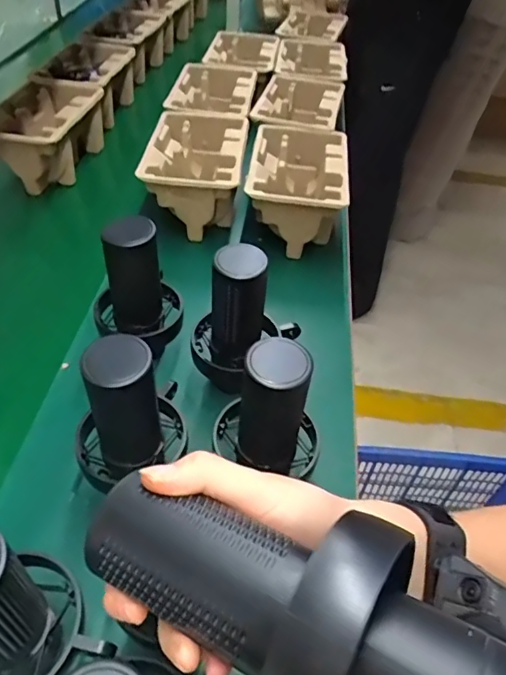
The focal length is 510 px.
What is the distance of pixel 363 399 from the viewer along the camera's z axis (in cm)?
147.1

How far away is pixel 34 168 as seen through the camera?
0.80 meters

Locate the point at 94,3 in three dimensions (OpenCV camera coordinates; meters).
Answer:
(-0.488, -1.027, 1.566)

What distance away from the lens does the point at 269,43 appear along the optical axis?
3.463ft

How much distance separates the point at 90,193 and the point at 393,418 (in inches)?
40.92

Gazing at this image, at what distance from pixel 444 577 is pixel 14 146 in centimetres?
79.3

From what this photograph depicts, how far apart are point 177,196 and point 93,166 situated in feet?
0.99

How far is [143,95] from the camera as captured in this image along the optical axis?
1136mm

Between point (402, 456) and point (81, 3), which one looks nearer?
point (402, 456)

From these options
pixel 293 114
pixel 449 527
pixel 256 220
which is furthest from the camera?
pixel 293 114

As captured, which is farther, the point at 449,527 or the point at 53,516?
the point at 53,516

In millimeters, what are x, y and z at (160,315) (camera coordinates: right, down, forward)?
(-105, -25, 578)

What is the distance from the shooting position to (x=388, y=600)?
0.648 ft

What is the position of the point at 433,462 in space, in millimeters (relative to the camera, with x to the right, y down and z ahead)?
(368, 254, 1036)

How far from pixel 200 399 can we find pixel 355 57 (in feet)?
3.48

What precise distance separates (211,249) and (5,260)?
359 millimetres

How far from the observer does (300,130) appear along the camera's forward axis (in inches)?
31.75

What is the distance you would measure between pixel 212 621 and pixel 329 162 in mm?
678

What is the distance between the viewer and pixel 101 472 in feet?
1.44

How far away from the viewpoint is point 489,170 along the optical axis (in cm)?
226.3

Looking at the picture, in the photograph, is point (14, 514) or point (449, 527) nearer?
point (449, 527)

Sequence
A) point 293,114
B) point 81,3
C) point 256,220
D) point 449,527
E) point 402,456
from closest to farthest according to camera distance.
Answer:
point 449,527 < point 256,220 < point 293,114 < point 402,456 < point 81,3

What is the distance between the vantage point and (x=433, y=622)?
192 mm
